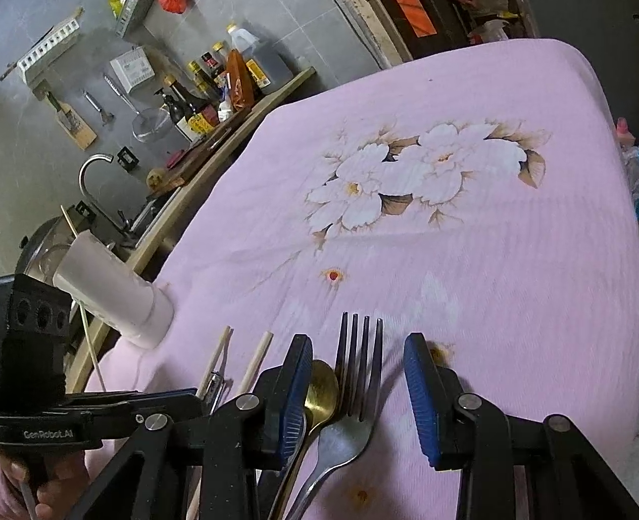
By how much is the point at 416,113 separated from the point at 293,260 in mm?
174

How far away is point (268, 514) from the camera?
99 millimetres

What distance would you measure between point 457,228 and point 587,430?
0.112 meters

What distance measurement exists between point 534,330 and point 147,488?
0.128m

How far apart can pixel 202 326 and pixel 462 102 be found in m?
0.283

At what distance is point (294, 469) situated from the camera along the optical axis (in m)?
0.112

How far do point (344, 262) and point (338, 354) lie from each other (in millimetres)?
56

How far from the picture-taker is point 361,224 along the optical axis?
0.197 metres

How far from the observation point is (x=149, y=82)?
0.877 meters

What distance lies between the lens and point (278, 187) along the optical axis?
0.312 m

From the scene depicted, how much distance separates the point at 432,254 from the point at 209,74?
3.479ft

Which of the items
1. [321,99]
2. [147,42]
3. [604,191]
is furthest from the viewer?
[147,42]

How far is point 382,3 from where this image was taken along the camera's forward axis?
1.813 feet

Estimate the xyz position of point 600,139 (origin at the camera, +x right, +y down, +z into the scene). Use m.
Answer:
(0.162, -0.073, 0.115)

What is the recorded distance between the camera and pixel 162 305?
29.3cm

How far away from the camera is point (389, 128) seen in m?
0.259

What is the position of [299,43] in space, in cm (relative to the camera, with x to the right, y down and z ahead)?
(-7.1, -58.9, 70.0)

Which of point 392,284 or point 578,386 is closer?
point 578,386

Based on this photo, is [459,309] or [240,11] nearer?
[459,309]

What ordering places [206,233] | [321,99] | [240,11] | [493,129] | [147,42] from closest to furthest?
1. [493,129]
2. [206,233]
3. [321,99]
4. [240,11]
5. [147,42]

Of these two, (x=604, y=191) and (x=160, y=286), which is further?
(x=160, y=286)

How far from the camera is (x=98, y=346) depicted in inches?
17.73

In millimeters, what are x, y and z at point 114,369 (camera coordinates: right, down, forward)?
(-261, 133, 309)
